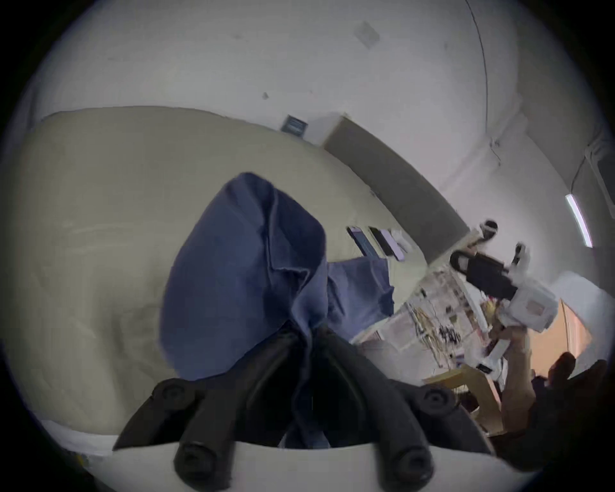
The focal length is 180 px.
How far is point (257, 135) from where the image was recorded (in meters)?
0.750

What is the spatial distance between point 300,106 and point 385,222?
3.106 ft

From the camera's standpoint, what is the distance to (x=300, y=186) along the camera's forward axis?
59.6cm

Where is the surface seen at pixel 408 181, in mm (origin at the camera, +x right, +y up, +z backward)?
(541, 350, -845)

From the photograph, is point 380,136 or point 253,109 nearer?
point 253,109

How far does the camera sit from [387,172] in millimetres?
923

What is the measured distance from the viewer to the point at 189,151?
15.48 inches

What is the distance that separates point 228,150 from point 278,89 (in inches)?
28.28

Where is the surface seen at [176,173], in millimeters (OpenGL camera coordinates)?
(-301, 168, -321)

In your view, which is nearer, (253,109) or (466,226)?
(466,226)

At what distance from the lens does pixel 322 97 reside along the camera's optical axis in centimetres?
99.0

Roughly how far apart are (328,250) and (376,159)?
0.825 metres

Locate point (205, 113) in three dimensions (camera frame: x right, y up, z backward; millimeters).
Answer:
(-519, 672, -659)

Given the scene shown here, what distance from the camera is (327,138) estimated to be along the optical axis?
1229mm

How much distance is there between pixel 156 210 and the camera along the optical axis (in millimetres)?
246

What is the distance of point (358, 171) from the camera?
1.049 metres

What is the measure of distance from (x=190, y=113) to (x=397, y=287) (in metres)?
1.163

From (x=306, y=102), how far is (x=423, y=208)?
99.9 centimetres

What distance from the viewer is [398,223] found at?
0.878 metres

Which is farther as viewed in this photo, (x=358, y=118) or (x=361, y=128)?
(x=358, y=118)

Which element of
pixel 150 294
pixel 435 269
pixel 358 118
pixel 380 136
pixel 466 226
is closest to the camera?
pixel 150 294

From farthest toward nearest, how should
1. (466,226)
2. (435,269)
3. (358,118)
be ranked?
(358,118) → (435,269) → (466,226)

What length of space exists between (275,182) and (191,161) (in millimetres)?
255
